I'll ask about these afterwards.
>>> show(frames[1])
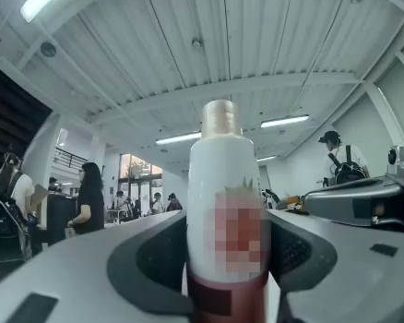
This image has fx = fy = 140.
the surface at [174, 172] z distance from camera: 5.46m.
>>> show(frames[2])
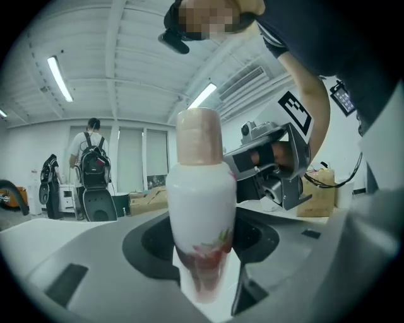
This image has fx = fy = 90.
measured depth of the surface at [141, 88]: 1.71m.
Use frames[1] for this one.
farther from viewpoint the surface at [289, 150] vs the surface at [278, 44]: The surface at [289, 150].
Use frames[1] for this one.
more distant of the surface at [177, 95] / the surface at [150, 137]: The surface at [150, 137].
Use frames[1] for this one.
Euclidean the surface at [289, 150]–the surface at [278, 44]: 4.43m.
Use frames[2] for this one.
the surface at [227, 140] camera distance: 3.31m.
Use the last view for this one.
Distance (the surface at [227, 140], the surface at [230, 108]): 1.15m.
